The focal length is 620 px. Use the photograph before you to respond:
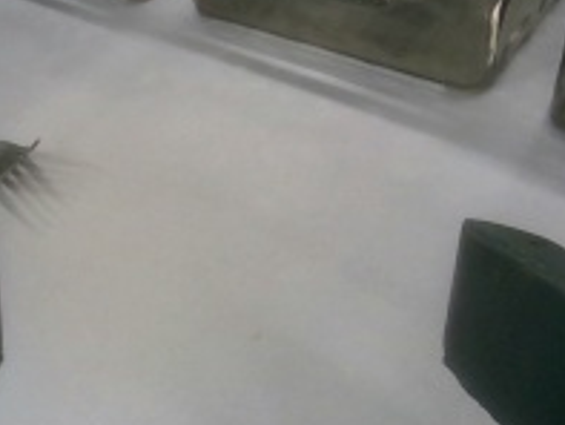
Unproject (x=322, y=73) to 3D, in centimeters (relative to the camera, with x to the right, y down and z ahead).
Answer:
(1.6, -5.9, 27.3)

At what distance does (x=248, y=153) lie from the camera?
24.9cm

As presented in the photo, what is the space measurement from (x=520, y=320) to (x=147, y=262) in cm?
15.5

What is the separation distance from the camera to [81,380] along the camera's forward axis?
7.72 inches

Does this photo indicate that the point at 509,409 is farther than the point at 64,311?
No

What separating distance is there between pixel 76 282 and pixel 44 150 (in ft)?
0.254

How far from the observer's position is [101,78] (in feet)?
0.961

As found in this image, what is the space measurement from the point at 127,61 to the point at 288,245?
0.140 metres

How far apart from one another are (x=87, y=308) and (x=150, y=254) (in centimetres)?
3.0

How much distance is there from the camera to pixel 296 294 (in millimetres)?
208

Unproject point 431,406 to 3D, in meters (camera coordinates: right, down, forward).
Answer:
(0.040, 0.053, 0.182)

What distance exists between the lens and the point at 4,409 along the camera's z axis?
0.192 m

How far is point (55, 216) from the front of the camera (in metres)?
0.241

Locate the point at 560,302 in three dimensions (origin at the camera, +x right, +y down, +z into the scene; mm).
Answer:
(33, 11, 82)

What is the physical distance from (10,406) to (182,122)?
0.135 meters

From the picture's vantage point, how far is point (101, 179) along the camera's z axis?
25.1cm

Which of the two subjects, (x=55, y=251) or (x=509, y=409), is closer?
(x=509, y=409)

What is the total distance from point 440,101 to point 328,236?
0.243 ft

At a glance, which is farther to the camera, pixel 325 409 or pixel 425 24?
pixel 425 24

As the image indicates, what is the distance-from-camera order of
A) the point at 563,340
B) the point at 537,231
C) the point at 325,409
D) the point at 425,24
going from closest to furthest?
1. the point at 563,340
2. the point at 325,409
3. the point at 537,231
4. the point at 425,24

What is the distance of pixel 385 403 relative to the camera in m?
0.183

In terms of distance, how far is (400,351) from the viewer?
19.3 cm

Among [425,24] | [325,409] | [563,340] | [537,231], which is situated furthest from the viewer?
[425,24]
